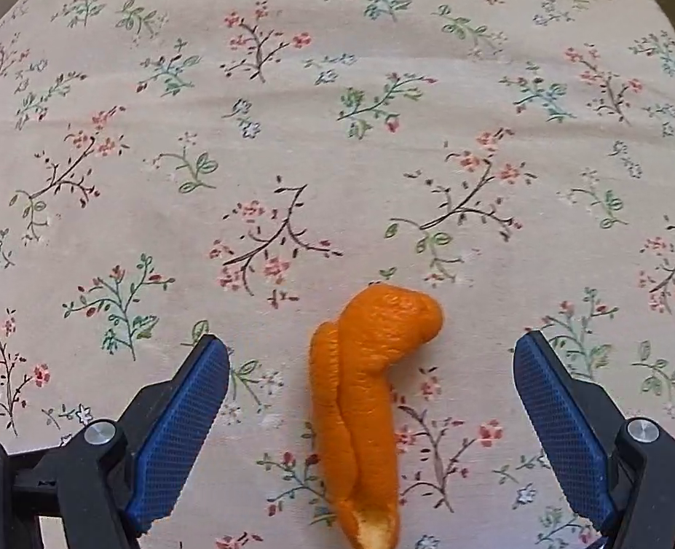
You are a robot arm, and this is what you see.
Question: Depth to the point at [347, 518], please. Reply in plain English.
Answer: The point at [347, 518] sits 14.3 cm from the camera.

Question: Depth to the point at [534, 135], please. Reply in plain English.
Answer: The point at [534, 135] sits 20.1 cm from the camera.

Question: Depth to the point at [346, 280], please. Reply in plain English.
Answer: The point at [346, 280] sits 18.6 cm from the camera.

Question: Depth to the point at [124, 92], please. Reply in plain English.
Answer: The point at [124, 92] sits 21.1 cm from the camera.

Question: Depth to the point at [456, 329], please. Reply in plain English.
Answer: The point at [456, 329] sits 18.0 cm from the camera.

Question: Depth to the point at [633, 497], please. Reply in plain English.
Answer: The point at [633, 497] sits 5.6 cm from the camera.

